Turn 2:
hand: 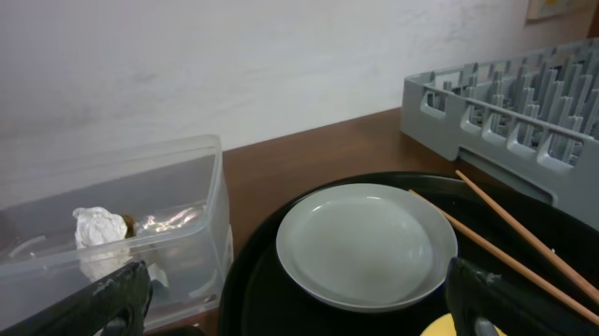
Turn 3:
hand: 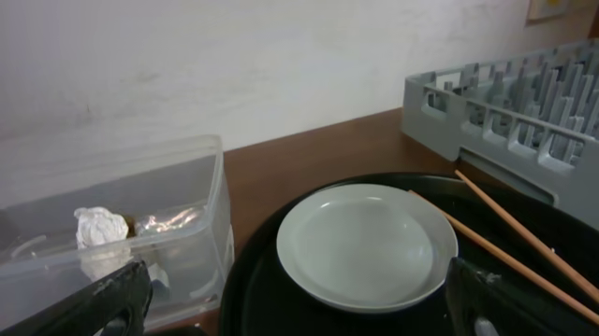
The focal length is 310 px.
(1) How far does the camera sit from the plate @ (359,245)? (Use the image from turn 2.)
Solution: Roughly 13.5 inches from the viewpoint.
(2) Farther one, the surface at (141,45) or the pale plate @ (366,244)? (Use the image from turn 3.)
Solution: The surface at (141,45) is more distant.
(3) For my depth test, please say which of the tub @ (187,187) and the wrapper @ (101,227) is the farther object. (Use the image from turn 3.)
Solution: the tub
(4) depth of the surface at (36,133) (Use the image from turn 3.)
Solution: 20.1 inches or so.
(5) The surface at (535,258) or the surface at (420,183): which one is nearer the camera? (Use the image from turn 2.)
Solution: The surface at (535,258) is in front.
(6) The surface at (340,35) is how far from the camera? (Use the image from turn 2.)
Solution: The depth is 23.9 inches.
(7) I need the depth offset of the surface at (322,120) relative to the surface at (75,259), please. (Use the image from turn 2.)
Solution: Around 17.3 inches deeper.
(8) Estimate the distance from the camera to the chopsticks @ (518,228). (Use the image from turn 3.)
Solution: Maybe 12.3 inches.
